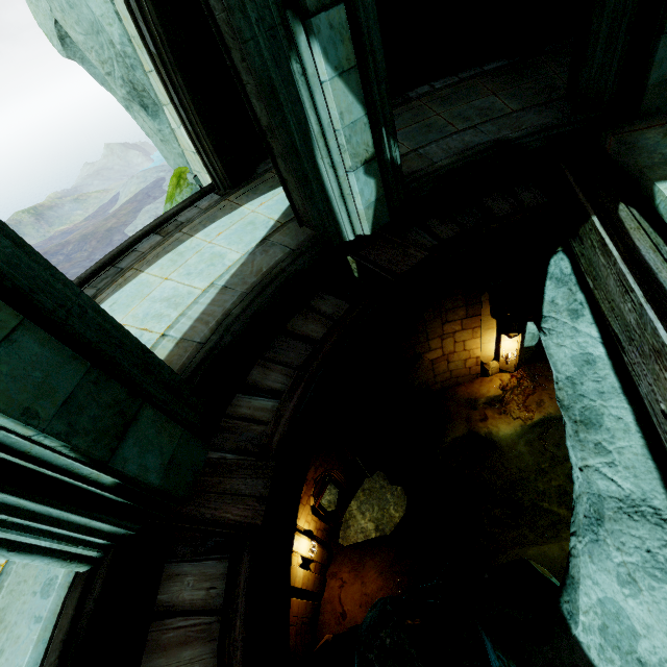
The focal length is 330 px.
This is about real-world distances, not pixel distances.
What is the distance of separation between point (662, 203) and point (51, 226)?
76.8m

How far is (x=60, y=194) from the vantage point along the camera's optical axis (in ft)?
227

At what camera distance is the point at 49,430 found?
161cm

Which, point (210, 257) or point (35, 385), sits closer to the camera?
point (35, 385)

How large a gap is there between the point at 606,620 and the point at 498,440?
9471 mm

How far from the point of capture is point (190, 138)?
18.3 ft

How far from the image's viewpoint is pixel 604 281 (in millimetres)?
3076

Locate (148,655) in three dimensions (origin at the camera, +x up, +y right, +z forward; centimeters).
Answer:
(-219, -126, 227)

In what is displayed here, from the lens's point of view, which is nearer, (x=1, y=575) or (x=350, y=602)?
(x=1, y=575)

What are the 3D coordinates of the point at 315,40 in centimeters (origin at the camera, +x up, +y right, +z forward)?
(230, -14, 262)

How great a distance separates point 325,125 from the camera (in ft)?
10.2

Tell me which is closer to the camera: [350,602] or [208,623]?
[208,623]

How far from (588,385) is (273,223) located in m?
4.45

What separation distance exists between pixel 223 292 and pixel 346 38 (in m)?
2.67

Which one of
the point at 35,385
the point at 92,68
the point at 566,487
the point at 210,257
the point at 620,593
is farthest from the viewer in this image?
the point at 566,487

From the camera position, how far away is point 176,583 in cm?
251

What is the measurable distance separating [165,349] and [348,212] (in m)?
2.50

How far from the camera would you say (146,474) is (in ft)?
6.81

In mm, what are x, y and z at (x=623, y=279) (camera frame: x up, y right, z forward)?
(442, 2388, 2744)

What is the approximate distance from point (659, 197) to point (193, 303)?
475cm

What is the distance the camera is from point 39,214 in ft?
189

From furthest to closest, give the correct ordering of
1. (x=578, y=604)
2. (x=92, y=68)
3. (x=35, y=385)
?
(x=92, y=68), (x=578, y=604), (x=35, y=385)

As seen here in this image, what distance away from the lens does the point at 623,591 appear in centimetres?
274
